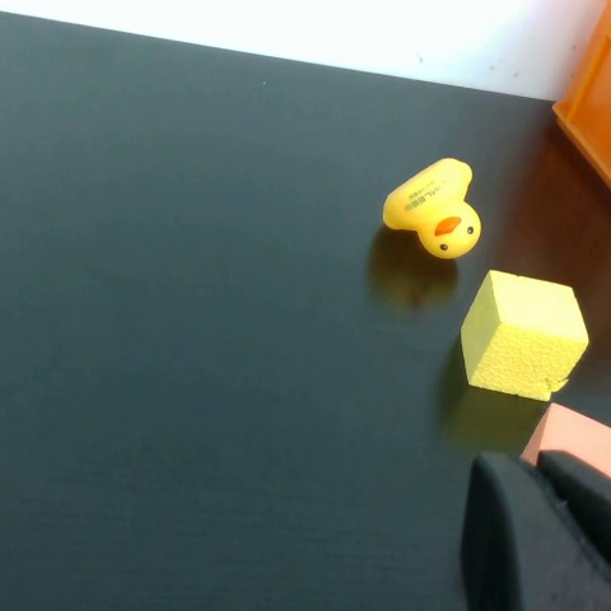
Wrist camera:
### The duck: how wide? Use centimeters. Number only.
4.4

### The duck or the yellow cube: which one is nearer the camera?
yellow cube

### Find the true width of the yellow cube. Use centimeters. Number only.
5.3

